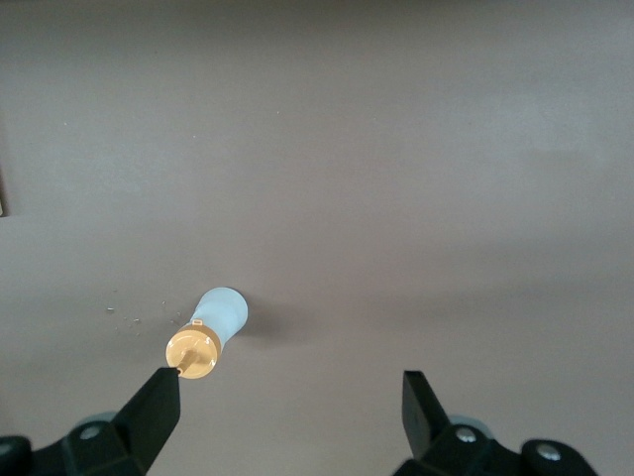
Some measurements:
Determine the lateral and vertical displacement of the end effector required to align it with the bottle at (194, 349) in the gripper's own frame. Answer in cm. 11 cm left, 8 cm down.
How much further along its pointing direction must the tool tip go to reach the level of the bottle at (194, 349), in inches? Approximately 9 in.
